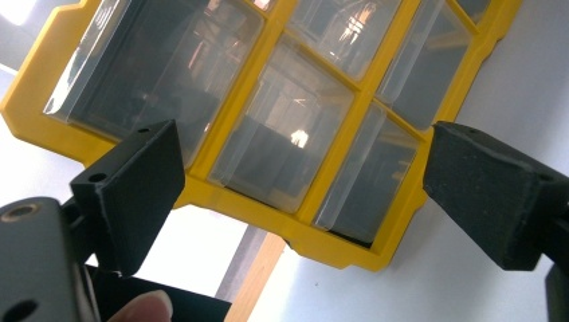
For the point at x=267, y=298 and the point at x=452, y=267, how much farther from the camera is the first?
A: 5.0 inches
B: 7.3 inches
Answer: B
which one closer to camera, the point at x=110, y=44 or the point at x=464, y=223?
A: the point at x=464, y=223
B: the point at x=110, y=44
Answer: A
Estimate depth: the point at x=443, y=247.
A: 2.4 inches
B: 9.9 inches
C: 20.3 inches
D: 4.8 inches
Answer: B
